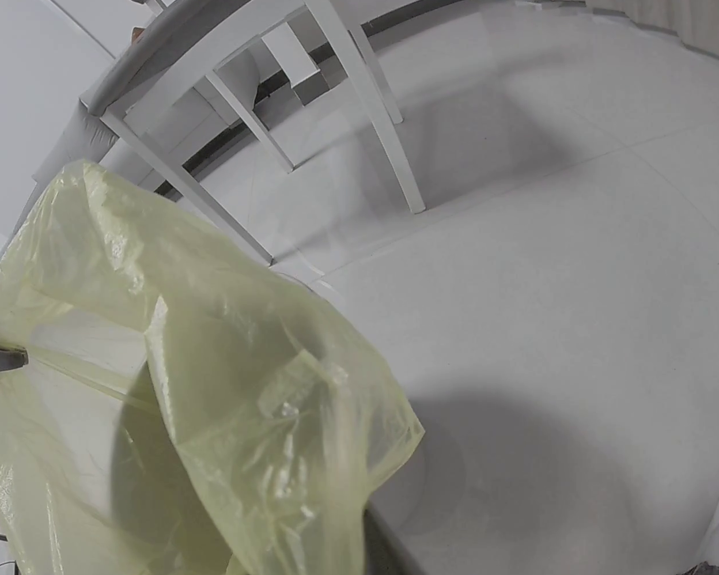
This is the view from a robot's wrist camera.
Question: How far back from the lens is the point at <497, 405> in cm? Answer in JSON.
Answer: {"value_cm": 29.7}

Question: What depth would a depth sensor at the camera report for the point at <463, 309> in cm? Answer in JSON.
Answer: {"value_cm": 38.3}

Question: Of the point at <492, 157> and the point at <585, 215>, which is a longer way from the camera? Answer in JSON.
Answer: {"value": "point at <492, 157>"}

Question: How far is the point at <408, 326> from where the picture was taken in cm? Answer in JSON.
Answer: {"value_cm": 40.3}

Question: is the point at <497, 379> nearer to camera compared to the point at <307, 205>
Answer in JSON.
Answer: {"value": true}

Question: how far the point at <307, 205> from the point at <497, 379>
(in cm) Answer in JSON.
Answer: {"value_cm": 55.9}

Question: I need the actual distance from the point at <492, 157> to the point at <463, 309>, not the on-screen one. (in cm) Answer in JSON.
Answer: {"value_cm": 32.6}

